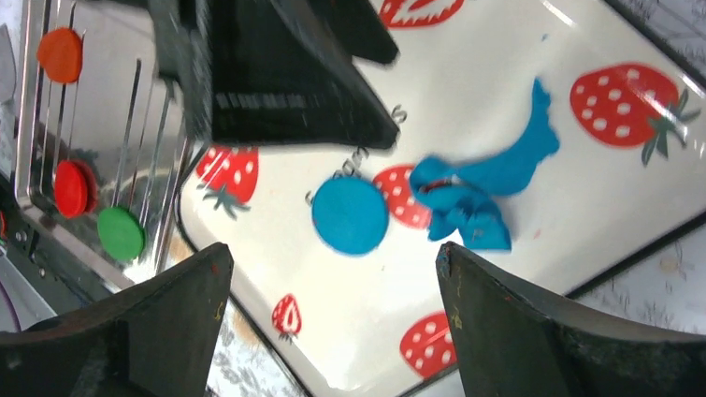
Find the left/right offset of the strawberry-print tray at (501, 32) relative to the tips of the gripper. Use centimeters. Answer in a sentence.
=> The lateral offset of the strawberry-print tray at (501, 32) from the gripper fingertips is 10.3 cm to the right.
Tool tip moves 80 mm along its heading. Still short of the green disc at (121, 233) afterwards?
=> Yes.
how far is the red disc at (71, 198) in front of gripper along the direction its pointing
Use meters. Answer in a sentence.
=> The approach depth from the fingertips to the red disc at (71, 198) is about 0.217 m.
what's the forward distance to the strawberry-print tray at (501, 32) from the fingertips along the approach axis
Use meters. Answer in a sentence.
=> The remaining forward travel before the fingers are even with the strawberry-print tray at (501, 32) is 0.156 m.
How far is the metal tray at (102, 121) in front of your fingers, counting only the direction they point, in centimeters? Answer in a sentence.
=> The remaining forward travel before the fingers are even with the metal tray at (102, 121) is 25.9 cm.
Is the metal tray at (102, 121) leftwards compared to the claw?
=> Yes.
